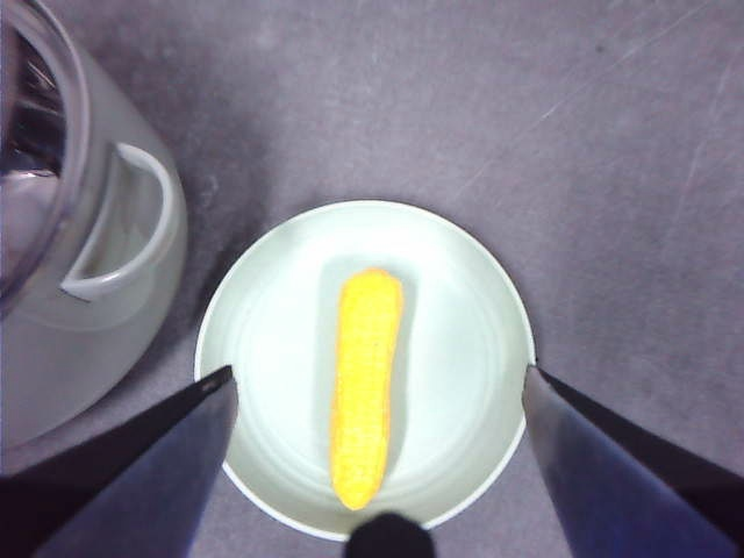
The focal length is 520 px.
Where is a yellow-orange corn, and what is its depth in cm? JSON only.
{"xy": [366, 385], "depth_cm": 29.0}
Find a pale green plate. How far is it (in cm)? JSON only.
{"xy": [262, 297], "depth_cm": 33.6}
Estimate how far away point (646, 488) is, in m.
0.08
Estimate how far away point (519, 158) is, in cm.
37.5
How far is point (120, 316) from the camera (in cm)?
26.5
